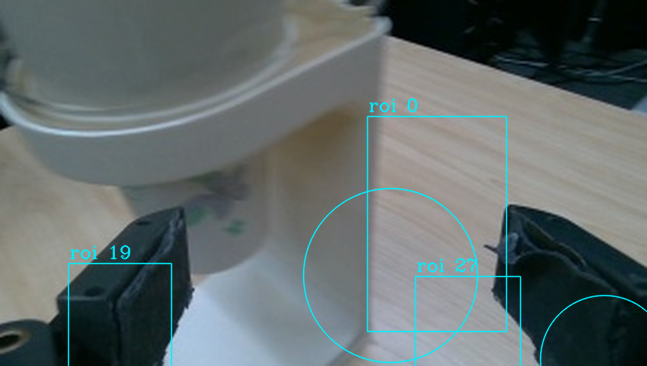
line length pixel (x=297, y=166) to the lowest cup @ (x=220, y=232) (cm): 6.0
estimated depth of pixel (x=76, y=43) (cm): 10.5
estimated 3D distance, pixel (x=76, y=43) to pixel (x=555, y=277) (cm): 11.5
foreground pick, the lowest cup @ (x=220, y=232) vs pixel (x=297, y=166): lowest cup @ (x=220, y=232)
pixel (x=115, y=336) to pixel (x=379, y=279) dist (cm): 25.4
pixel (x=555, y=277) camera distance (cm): 7.8
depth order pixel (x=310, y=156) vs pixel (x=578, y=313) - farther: pixel (x=310, y=156)
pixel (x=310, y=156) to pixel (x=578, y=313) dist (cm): 14.0
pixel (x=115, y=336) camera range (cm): 6.3
